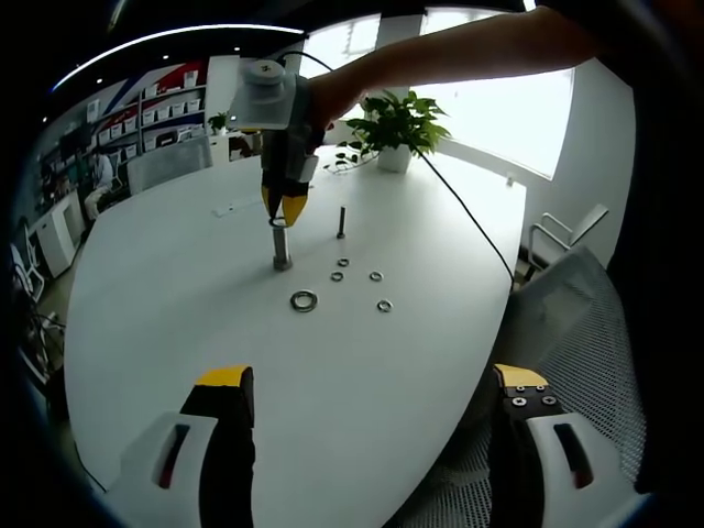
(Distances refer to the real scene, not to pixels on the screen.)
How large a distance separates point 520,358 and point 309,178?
0.334 m

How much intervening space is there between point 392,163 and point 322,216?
54.3 centimetres

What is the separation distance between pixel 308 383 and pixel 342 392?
1.32 inches

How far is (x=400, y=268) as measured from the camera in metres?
0.365

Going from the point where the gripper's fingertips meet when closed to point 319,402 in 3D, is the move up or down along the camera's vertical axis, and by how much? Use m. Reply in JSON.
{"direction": "down", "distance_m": 0.063}

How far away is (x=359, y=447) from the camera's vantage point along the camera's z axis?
155 millimetres

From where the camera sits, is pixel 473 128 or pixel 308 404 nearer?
pixel 308 404

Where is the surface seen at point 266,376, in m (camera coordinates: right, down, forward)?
(-0.095, 0.105, 0.195)

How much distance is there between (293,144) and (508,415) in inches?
10.75

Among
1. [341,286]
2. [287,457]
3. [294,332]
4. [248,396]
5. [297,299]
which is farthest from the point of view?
[341,286]

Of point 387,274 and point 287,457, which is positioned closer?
point 287,457

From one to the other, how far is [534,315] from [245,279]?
418 mm

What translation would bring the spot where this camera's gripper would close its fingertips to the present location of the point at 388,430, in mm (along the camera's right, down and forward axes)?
(18, 84, 54)

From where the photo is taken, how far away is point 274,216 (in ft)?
0.965

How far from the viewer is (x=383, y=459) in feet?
0.482

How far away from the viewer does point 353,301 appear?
0.966 ft

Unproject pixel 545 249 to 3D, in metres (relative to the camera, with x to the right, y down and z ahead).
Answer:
(1.274, -0.141, 1.288)

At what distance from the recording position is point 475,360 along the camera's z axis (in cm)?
23.8

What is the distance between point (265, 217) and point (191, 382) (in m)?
0.365

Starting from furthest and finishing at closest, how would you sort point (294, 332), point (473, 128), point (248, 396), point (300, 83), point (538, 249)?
point (473, 128) → point (538, 249) → point (294, 332) → point (300, 83) → point (248, 396)

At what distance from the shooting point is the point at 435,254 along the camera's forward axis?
0.414 meters

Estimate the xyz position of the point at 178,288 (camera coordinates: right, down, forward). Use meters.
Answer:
(-0.272, 0.029, 0.260)

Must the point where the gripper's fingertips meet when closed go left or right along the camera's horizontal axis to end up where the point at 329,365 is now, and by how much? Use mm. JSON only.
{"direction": "left", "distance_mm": 39}

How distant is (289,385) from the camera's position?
0.193 m

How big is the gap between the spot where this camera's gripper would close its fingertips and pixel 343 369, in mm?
113

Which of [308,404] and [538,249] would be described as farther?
[538,249]

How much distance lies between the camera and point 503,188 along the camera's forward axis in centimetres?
113.1
